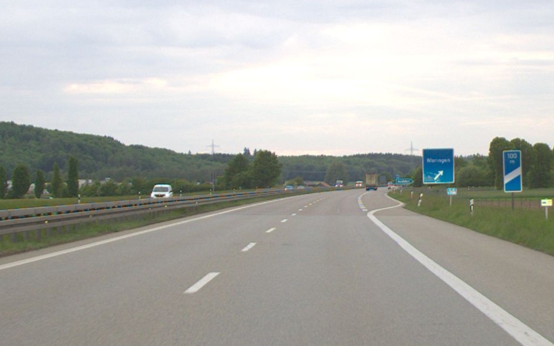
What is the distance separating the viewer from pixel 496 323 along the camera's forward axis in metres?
21.0

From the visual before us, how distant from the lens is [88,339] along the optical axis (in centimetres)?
1865

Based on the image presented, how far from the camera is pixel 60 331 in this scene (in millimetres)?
19384

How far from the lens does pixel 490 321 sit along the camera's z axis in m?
21.4

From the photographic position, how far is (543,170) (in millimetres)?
72140

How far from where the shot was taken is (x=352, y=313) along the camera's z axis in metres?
22.5
